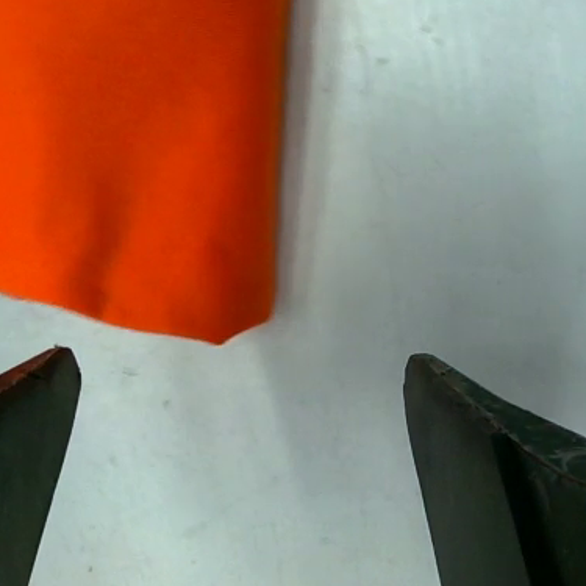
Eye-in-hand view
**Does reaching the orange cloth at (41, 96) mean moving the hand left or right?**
Left.

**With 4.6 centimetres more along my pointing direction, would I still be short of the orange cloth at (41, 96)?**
Yes.

